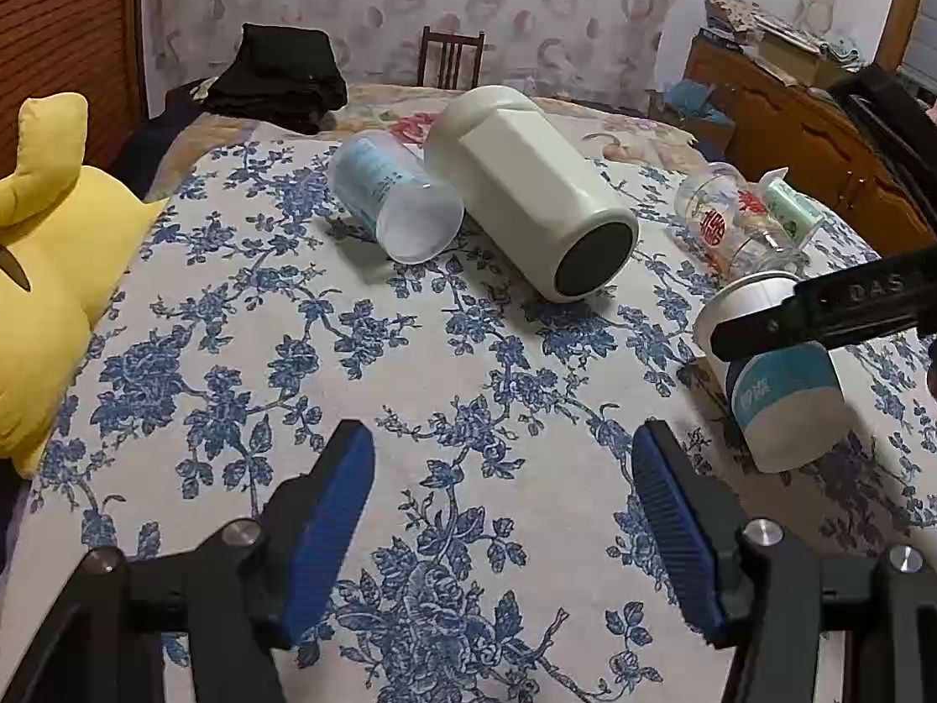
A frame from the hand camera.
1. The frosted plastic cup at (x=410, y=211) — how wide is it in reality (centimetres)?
about 4.8 centimetres
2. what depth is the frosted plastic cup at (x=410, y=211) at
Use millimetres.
about 285 millimetres
